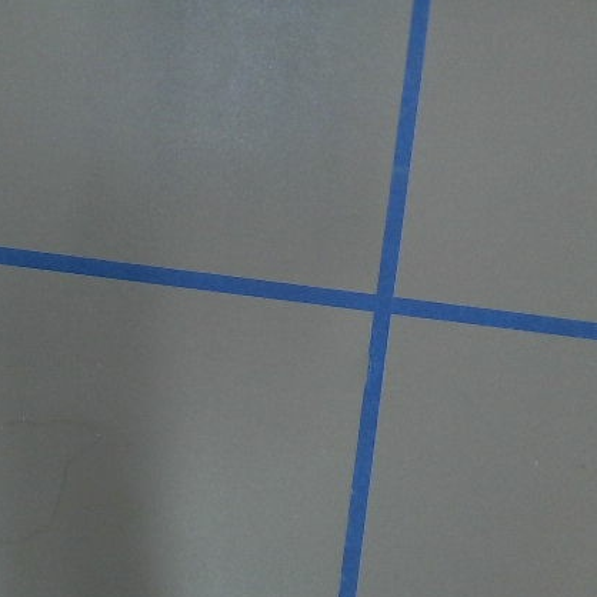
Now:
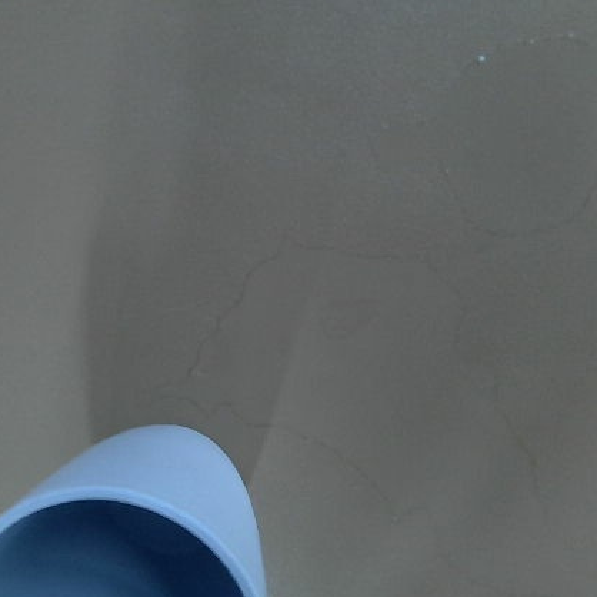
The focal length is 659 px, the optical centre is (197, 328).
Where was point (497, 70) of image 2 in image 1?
out of view
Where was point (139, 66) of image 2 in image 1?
out of view
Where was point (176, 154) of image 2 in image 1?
out of view
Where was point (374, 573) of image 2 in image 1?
out of view
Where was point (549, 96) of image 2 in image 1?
[16, 457]
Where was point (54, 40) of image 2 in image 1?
out of view
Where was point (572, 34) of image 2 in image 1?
[21, 420]
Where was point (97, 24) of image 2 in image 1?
out of view
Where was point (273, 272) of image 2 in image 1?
out of view
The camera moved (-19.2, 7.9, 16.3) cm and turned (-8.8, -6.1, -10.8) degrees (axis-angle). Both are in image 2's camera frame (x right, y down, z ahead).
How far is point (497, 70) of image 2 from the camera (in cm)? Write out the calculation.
Same point in image 1: out of view, so can't triangulate
Depth ≈ 22.9 cm
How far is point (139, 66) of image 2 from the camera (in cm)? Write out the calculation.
Same point in image 1: out of view, so can't triangulate
Depth ≈ 24.1 cm
